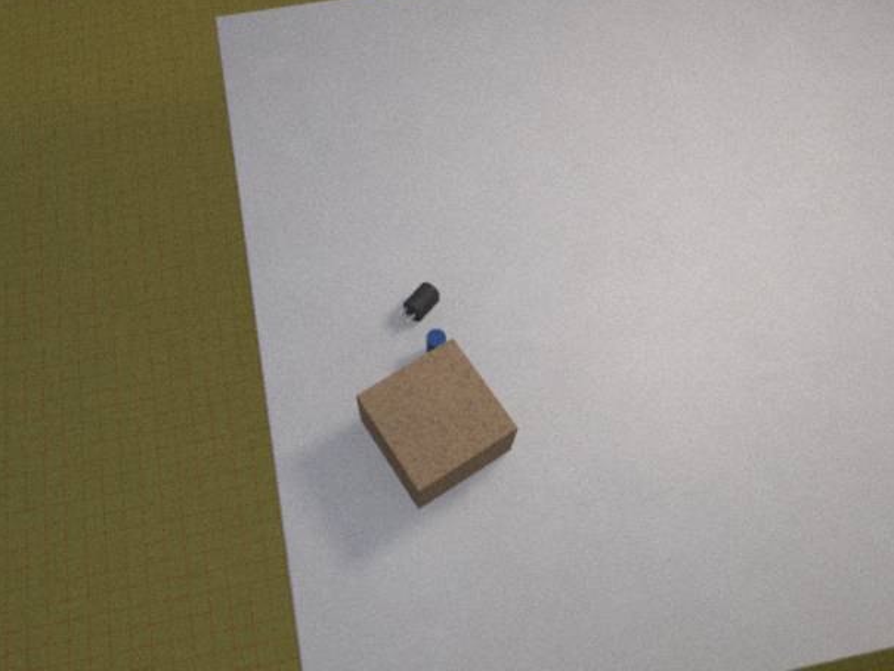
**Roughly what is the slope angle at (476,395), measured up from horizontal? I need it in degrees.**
0°

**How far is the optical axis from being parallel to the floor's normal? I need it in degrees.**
24°

